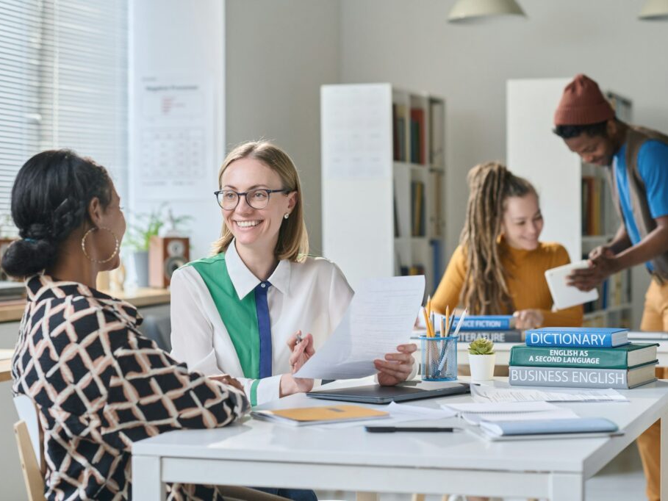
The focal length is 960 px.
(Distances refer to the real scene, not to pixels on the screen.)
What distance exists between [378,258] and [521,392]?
344 cm

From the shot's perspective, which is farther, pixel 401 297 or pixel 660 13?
pixel 660 13

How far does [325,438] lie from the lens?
138 centimetres

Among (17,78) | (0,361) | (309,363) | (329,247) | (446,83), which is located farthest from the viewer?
(446,83)

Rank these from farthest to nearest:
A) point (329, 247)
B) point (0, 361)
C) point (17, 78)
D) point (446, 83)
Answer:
point (446, 83) > point (329, 247) > point (17, 78) > point (0, 361)

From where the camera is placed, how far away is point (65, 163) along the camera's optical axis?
156cm

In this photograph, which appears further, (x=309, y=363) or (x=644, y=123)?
(x=644, y=123)

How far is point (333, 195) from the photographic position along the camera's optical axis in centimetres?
525

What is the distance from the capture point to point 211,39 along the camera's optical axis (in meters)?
5.12

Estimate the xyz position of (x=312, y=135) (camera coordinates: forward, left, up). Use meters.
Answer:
(6.12, 0.14, 0.73)

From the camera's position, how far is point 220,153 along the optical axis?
511 cm

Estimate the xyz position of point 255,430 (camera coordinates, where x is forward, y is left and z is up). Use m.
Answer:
(1.45, 0.12, -0.27)

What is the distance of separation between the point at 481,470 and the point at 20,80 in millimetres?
3823

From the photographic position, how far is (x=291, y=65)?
5.86 m

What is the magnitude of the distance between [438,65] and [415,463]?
17.3ft

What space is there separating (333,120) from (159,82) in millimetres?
954

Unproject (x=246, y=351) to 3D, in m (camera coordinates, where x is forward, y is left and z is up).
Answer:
(2.16, 0.20, -0.23)

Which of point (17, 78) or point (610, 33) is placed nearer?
point (17, 78)

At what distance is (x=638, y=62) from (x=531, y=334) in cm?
432

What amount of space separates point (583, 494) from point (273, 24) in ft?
15.6

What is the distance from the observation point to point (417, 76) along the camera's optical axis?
20.8 ft

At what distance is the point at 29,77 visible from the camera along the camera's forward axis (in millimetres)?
4564

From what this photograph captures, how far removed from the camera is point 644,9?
5094 millimetres
